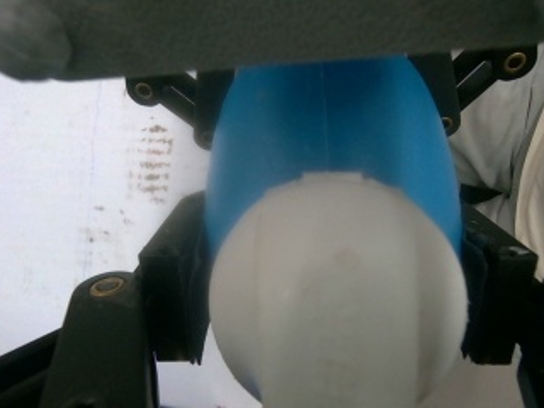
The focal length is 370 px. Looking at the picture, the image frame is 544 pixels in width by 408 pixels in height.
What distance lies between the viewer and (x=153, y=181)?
352 millimetres

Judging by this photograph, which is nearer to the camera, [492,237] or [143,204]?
[492,237]

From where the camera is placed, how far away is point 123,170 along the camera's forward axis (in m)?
0.355

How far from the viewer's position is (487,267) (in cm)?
7.2

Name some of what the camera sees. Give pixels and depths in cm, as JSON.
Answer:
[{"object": "blue bottle", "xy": [332, 119], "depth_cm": 6.2}]

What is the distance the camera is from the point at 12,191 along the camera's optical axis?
1.215ft

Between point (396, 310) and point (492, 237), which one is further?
point (492, 237)

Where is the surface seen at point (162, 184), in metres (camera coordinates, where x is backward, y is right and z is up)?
(-0.351, -0.103, 0.018)

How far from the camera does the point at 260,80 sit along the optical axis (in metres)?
0.068

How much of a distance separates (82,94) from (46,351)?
348mm

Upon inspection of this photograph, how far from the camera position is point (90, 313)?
0.065m

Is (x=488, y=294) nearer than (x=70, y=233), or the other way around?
(x=488, y=294)

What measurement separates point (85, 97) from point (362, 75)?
0.359 m

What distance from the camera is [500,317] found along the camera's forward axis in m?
0.072

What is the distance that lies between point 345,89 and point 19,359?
0.073m

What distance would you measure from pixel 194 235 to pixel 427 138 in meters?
0.052

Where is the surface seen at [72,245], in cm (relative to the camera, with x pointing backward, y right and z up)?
(-36.5, -19.5, -4.1)

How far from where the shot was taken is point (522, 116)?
41.1cm
